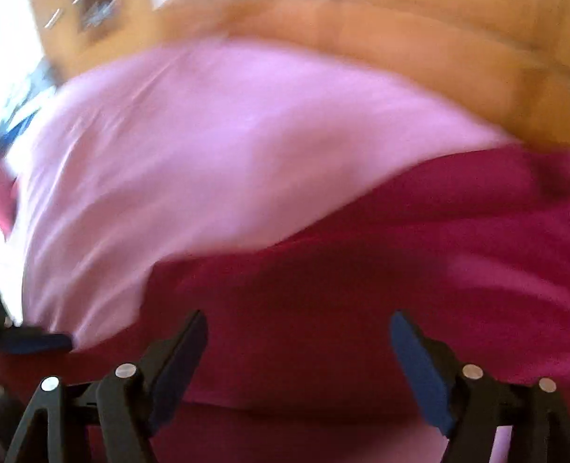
Q1. distance from pixel (419,374) to pixel (427,159) in inches?
A1. 10.7 inches.

Q2. From the camera, how far is pixel (427,159) in inches?
A2. 11.4 inches.

Q3. How far is pixel (269,140) from me, looking through this camera in inches?
A3. 12.3 inches.

Q4. How far back from the lens is pixel (281,313) in inches?
A4. 7.4 inches.

Q5. Please determine whether pixel (419,374) is closer to the camera than pixel (457,36).
A5. Yes.

Q6. When you look at this photo, can you tell me which of the two, pixel (125,60) or pixel (127,22), is positioned farther away from the camera that took it?
A6. Pixel (127,22).

